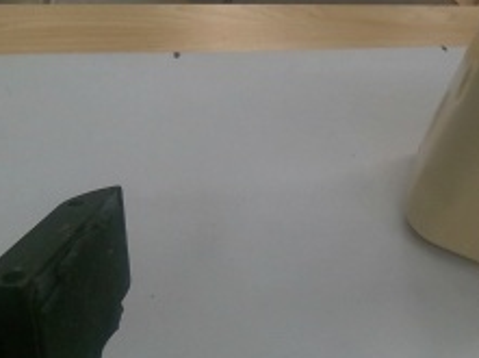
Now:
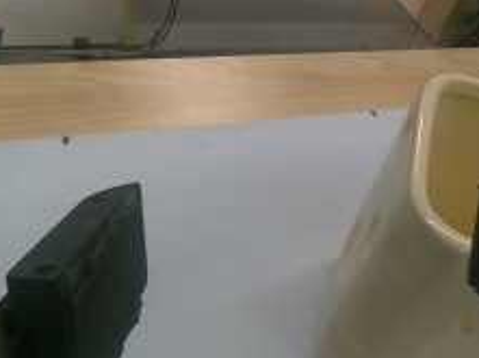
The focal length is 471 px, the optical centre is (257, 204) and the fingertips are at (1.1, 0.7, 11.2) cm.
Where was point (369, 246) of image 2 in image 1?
[460, 96]
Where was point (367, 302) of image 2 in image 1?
[459, 141]
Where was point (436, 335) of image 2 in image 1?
out of view
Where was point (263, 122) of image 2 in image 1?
[342, 50]
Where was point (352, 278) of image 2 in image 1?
[441, 133]
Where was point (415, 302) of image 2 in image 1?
out of view
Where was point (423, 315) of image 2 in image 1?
out of view
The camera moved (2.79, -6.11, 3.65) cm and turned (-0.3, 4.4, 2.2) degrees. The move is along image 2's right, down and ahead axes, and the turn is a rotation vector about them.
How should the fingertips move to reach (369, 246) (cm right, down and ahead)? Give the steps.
In image 1: (460, 96)
Lens distortion: small
Corrected for the turn = (460, 96) rotated by (0.3, -4.4, -2.2) degrees = (414, 90)
Shift in y = 90 - 246 = -156 px
Pixels from centre = 90 - 204 = -114 px
Depth = (focal length * move down - pixels from centre * move ahead) / shift = (471 * (-6.11) - (-114) * 3.65) / (-156) = (-2877.81 - (-416.1)) / (-156) = -2461.71 / (-156) = 15.8 cm
Right of the camera = (x - centre x) * depth / focal length = (369 - 257) * 15.8 / 471 = 3.8 cm
Down from the camera = (y - centre y) * depth / focal length = (246 - 204) * 15.8 / 471 = 1.4 cm
From the fingertips = (right, down, depth) - fingertips = (3.8, 1.4, 15.8) - (1.1, 0.7, 11.2) = (2.7, 0.7, 4.6) cm
If I closed now, would that point be between the fingertips? no
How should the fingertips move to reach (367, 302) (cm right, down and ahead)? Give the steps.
In image 1: (459, 141)
Lens distortion: small
Corrected for the turn = (459, 141) rotated by (0.3, -4.4, -2.2) degrees = (415, 134)
Shift in y = 134 - 302 = -168 px
Pixels from centre = 134 - 204 = -70 px
Depth = (focal length * move down - pixels from centre * move ahead) / shift = (471 * (-6.11) - (-70) * 3.65) / (-168) = (-2877.81 - (-255.5)) / (-168) = -2622.31 / (-168) = 15.6 cm
Right of the camera = (x - centre x) * depth / focal length = (367 - 257) * 15.6 / 471 = 3.6 cm
Down from the camera = (y - centre y) * depth / focal length = (302 - 204) * 15.6 / 471 = 3.2 cm
From the fingertips = (right, down, depth) - fingertips = (3.6, 3.2, 15.6) - (1.1, 0.7, 11.2) = (2.5, 2.5, 4.4) cm
If I closed now, would that point be between the fingertips? no
